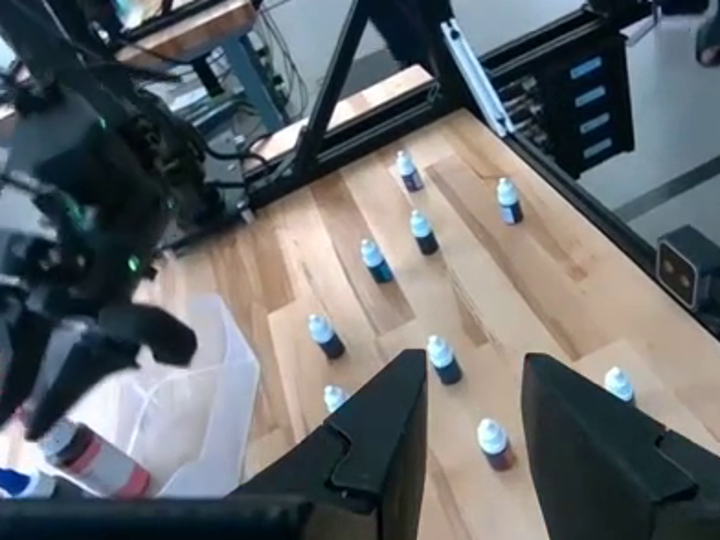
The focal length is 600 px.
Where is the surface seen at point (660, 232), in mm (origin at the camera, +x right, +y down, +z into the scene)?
(877, -111, 1647)

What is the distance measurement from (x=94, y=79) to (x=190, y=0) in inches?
56.72

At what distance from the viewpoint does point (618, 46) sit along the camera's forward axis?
782mm

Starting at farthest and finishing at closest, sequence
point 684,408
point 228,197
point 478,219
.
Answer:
point 228,197 > point 478,219 > point 684,408

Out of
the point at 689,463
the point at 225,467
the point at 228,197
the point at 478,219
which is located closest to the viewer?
the point at 689,463

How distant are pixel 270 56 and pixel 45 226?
253.0 cm

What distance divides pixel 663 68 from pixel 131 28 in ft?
6.38

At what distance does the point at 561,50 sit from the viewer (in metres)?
0.78

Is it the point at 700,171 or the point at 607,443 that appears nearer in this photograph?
the point at 607,443

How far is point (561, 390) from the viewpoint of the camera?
0.09 meters

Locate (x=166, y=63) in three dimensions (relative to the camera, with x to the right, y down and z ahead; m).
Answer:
(-0.518, -0.559, 1.684)

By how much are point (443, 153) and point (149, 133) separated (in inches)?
14.29

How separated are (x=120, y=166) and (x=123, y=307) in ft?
0.33

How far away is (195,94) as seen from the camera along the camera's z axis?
312.5 centimetres

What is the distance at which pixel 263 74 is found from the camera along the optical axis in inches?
76.77

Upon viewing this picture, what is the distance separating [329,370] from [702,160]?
5.774 feet

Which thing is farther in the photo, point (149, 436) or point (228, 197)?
point (228, 197)

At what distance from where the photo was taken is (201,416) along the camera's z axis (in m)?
0.56

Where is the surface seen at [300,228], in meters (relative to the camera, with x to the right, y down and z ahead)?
(-0.069, -0.049, 0.730)

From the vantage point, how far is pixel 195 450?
0.53 meters

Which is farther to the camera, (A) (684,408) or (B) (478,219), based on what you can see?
(B) (478,219)

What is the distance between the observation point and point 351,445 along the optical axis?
6.9 centimetres

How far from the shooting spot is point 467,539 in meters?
0.38
